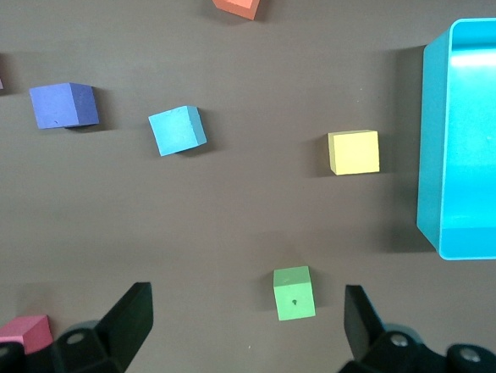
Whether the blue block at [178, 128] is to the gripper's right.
No.
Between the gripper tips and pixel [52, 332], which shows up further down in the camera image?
In the camera image, pixel [52, 332] appears further down.
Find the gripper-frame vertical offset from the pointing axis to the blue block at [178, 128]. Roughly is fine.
Move the gripper 9 centimeters up.
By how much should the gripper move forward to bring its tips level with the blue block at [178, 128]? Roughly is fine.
It's 33 centimeters.
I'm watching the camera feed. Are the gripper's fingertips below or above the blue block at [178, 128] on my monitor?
In the camera image, the gripper's fingertips are below the blue block at [178, 128].
